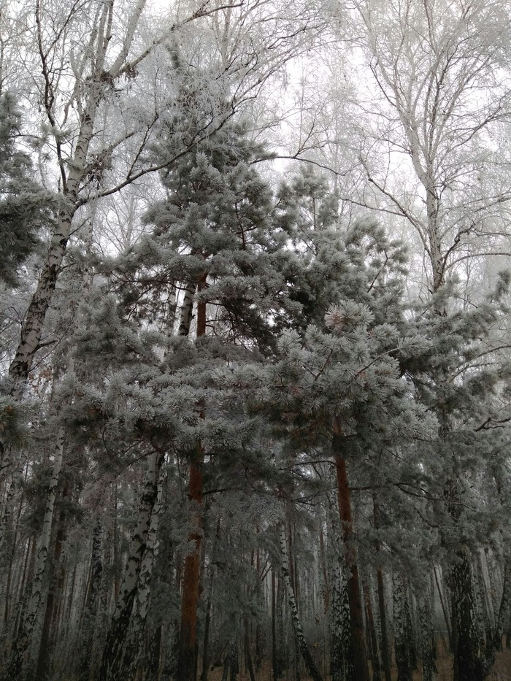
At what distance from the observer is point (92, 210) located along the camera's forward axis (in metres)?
5.52

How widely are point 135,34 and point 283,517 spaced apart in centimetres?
645

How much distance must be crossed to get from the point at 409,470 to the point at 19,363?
16.6 feet

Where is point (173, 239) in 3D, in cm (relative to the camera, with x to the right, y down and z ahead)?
(-118, -144, 663)

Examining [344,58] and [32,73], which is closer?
[32,73]

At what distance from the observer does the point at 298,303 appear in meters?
6.00

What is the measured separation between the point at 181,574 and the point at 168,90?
7637 mm

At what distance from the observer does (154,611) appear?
7379mm

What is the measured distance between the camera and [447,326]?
6336mm

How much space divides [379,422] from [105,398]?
2655 millimetres

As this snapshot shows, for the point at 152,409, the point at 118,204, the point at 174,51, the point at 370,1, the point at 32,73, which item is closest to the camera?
the point at 152,409

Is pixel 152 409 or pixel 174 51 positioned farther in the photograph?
pixel 174 51

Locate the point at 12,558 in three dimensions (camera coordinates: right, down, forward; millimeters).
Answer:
(-4562, 4089, 8688)

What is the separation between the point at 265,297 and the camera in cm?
590

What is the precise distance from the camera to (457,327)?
6238 mm

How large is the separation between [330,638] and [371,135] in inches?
452

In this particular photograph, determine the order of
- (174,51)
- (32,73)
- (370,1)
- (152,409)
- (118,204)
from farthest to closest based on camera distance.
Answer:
1. (118,204)
2. (370,1)
3. (174,51)
4. (32,73)
5. (152,409)

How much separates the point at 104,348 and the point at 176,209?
2.41 metres

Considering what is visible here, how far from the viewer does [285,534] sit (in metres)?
10.2

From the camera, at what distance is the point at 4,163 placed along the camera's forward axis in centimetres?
568

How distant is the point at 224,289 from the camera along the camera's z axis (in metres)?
5.78

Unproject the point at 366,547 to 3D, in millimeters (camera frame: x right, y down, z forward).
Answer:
(1454, 2726, 6078)

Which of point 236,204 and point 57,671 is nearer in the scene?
point 236,204
